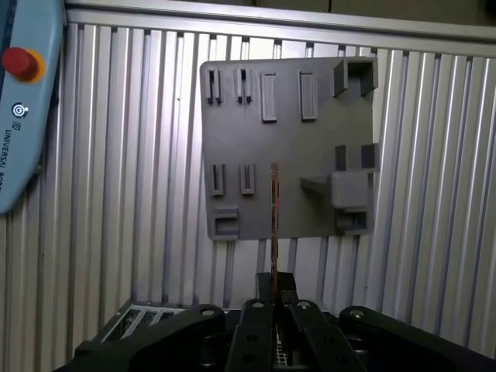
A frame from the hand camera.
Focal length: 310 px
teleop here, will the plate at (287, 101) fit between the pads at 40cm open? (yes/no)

Yes.

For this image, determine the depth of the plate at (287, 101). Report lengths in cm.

Around 36.5cm.

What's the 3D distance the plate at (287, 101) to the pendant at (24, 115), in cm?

Around 29.8cm.

